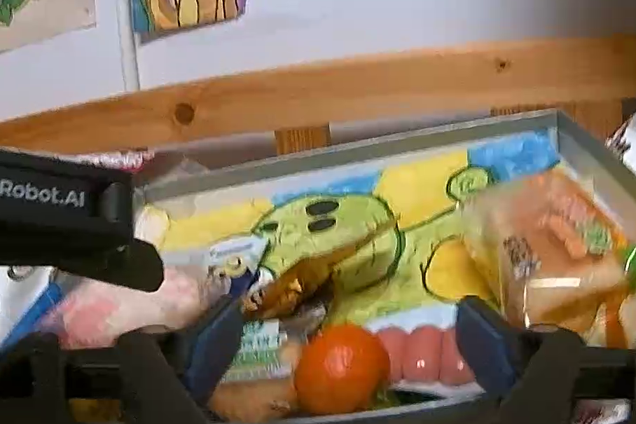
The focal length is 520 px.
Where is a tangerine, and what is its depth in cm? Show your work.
Position in the image: (344, 365)
Opposite edges: (296, 369), (389, 369)
Span in the image = 389 - 296 = 93 px
Physical span ≈ 3.3 cm
Depth = focal length × physical span / span in the image = 520 × 3.3 / 93 = 18.5 cm
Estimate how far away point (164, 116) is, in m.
0.464
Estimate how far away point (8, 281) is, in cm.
27.9
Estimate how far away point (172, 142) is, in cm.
46.5
